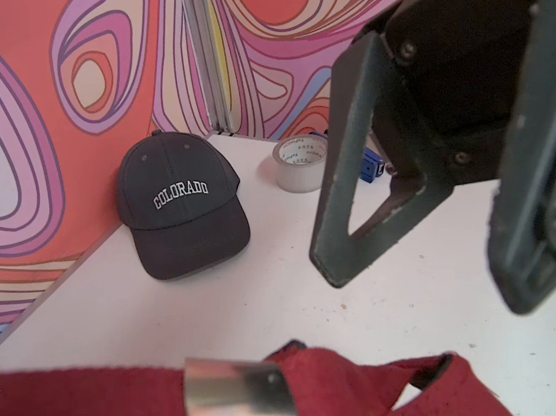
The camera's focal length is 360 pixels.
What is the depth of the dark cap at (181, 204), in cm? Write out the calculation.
True size ≈ 20.9 cm
Edge pixels: (153, 133), (206, 266)
Apparent size = √((206 - 153)² + (266 - 133)²) = 143 px
Distance = focal length × true size / apparent size = 360 × 20.9 / 143 = 52.6 cm
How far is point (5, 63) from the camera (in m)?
0.433
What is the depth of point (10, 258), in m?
0.482
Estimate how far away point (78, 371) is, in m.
0.075
